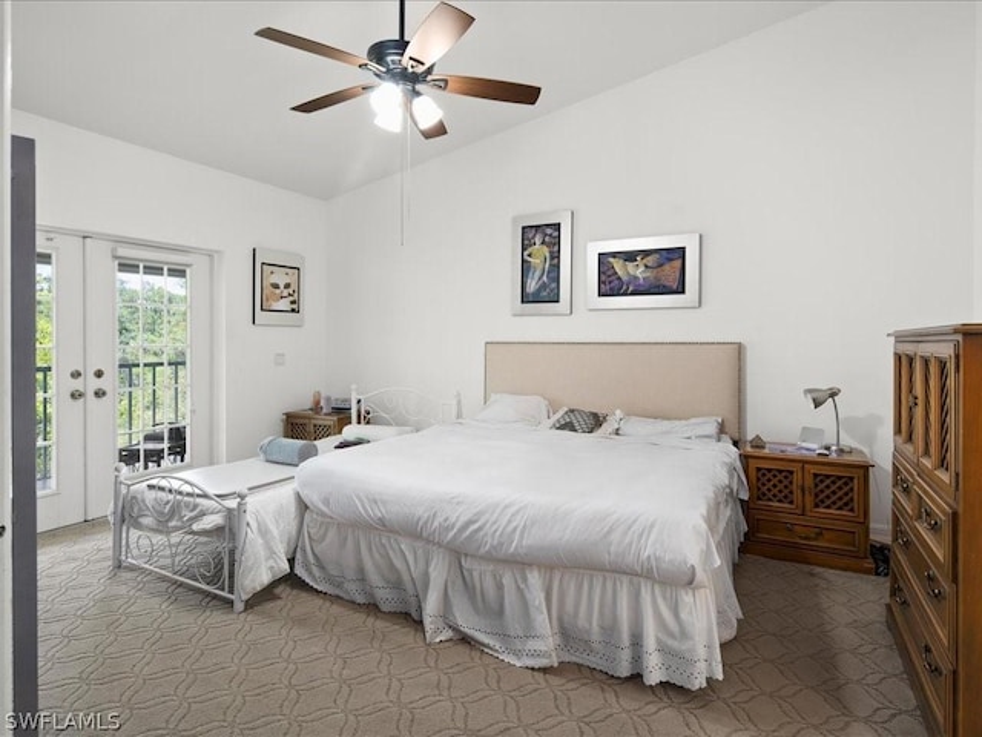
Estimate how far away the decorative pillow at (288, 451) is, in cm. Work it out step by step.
Edge pixels: (258, 448), (316, 455)
Real span ≈ 38.4 cm
Span in pixels = √((316 − 258)² + (455 − 448)²) = 58 px
Focal length ≈ 570 px
Distance from the camera = focal length × real span ÷ span in pixels = 570 × 38.4 ÷ 58 = 377.4 cm
